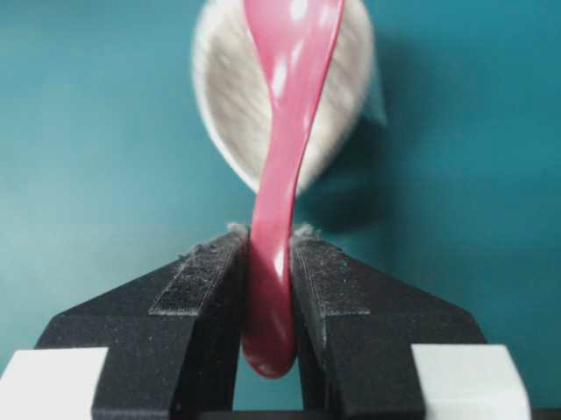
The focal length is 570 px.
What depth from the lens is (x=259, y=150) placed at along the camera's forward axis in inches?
7.43

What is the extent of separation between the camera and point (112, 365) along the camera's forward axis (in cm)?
7.6

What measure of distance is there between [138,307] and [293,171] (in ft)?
0.25

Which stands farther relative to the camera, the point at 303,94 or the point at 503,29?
the point at 503,29

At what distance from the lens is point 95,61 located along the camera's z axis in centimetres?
24.0

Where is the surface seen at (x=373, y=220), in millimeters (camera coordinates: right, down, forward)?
(33, 1, 195)

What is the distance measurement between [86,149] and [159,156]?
3.1 cm

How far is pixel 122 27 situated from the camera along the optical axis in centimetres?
24.5

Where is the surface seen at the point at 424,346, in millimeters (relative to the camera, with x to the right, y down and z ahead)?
(21, 18, 80)

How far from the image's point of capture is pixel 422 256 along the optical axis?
0.19 metres

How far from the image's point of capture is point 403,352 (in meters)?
0.08

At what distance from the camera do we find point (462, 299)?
0.18 m

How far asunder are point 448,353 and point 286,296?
73 mm

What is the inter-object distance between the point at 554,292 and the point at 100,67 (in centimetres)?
19.2

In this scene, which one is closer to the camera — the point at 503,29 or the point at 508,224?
the point at 508,224

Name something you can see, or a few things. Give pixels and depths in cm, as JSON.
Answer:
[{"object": "spoon", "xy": [276, 210], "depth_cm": 15.6}]

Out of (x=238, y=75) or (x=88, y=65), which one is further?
(x=88, y=65)

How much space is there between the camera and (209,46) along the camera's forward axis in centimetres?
20.6
